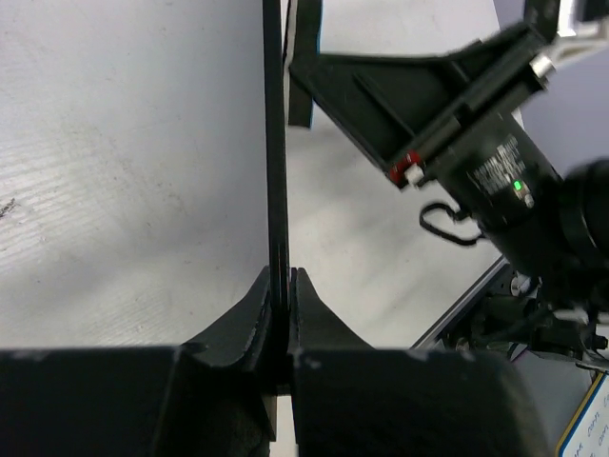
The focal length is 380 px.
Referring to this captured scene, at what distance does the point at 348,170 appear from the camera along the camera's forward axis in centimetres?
38.8

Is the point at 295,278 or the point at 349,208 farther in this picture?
the point at 349,208

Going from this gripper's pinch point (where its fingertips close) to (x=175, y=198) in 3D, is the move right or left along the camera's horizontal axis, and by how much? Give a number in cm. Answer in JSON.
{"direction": "left", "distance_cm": 9.1}

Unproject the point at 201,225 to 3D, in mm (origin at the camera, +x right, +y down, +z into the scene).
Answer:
(-80, -6, 295)

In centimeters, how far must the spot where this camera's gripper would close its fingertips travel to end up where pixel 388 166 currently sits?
9.5

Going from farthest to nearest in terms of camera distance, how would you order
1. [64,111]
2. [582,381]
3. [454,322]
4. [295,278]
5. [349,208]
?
1. [582,381]
2. [454,322]
3. [349,208]
4. [64,111]
5. [295,278]

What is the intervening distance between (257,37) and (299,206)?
0.154m

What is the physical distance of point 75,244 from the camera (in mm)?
244

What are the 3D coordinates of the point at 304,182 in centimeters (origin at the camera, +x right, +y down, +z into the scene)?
(0.2, -4.8, 35.5)

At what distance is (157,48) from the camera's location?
0.279 m

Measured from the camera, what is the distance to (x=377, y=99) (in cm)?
20.3

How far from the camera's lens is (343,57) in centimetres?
20.2

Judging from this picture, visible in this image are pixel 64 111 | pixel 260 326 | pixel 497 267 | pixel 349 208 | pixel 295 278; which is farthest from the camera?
pixel 497 267

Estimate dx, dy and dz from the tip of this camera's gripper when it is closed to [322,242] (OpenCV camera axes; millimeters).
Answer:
(24, -8, 215)

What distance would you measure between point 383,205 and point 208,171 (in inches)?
7.98

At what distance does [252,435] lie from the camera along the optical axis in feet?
0.228

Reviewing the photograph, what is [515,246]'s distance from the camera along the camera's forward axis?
0.757 ft

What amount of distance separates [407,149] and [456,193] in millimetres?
51

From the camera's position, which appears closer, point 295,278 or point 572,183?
point 295,278

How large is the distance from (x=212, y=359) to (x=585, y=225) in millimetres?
213

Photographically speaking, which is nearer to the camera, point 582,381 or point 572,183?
point 572,183

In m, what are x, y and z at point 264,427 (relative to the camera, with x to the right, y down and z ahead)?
(-0.008, 0.038, 0.073)

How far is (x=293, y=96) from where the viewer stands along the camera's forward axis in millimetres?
211

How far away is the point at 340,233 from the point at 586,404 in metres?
0.697

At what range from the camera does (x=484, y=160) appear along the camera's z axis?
8.23 inches

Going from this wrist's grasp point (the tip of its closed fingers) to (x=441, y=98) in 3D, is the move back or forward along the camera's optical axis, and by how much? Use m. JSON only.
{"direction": "forward", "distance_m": 0.052}

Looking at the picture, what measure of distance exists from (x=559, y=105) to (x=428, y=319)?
0.459 meters
